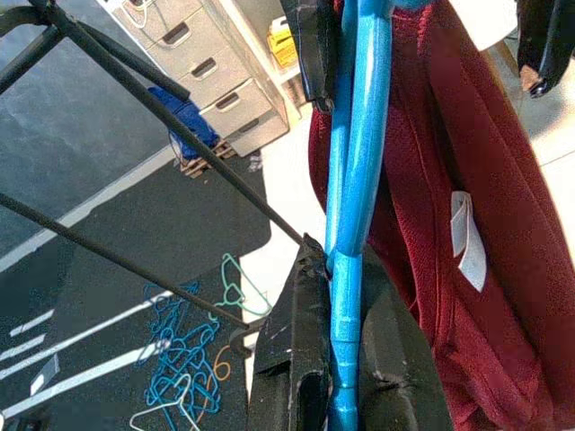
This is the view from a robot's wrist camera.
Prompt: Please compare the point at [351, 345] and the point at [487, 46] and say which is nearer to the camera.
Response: Measured from the camera, the closer of the point at [351, 345] and the point at [487, 46] is the point at [351, 345].

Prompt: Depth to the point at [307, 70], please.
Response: The scene depth at the point at [307, 70] is 98 mm.

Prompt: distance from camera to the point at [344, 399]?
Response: The distance from the camera to the point at [344, 399] is 66 mm.

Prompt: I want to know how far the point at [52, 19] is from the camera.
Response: The point at [52, 19] sits 412 mm from the camera.

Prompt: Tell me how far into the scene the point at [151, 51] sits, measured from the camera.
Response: In camera coordinates, the point at [151, 51] has a depth of 1401 mm.

